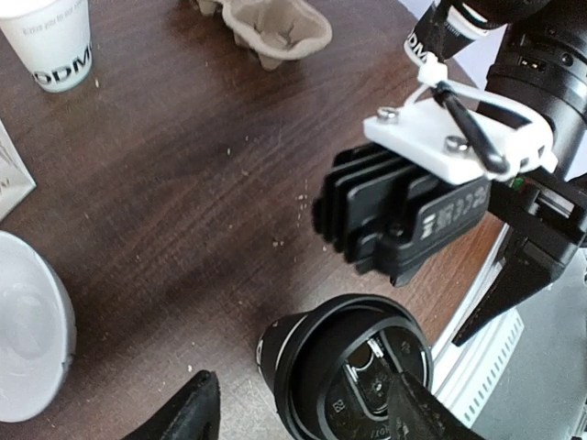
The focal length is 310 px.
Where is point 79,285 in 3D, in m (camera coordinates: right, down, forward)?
(-0.169, 0.043, 0.191)

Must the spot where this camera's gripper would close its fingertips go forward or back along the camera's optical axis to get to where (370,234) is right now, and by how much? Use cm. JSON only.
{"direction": "back", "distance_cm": 1.7}

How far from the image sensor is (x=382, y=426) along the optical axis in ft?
0.405

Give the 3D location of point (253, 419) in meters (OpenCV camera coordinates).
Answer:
(-0.038, 0.152, 0.212)

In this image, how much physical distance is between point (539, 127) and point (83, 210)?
0.293 m

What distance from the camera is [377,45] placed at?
37.2 centimetres

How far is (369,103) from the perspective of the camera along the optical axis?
33.3cm

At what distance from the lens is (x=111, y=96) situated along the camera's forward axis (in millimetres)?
230

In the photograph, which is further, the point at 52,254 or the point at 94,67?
the point at 94,67

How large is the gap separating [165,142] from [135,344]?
0.166 m

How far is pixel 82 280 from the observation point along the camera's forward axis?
7.56 inches

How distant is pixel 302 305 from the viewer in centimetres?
25.0

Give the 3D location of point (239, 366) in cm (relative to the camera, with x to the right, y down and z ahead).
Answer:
(-4.8, 10.6, 22.0)

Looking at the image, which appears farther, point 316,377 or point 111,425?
point 111,425

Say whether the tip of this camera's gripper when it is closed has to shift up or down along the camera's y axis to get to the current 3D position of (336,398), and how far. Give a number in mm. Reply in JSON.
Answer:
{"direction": "down", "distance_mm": 23}

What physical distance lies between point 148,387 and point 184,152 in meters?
0.192

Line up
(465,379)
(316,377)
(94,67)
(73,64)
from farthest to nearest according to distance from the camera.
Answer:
(465,379)
(94,67)
(73,64)
(316,377)

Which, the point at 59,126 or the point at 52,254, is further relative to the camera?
the point at 59,126

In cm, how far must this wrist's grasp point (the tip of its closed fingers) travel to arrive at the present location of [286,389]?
3.7

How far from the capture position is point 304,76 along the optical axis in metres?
0.309

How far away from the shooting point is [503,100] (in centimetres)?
10.5

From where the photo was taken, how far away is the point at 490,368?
0.306m

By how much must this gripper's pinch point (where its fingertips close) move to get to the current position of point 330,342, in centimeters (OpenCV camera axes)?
(1.1, -0.4, 3.4)

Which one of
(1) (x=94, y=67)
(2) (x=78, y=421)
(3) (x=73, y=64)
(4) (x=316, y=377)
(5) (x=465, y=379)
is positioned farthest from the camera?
(5) (x=465, y=379)

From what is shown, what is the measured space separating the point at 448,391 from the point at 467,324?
0.203 metres

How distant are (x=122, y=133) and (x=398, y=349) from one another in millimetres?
263

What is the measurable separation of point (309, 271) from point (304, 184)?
7.8 cm
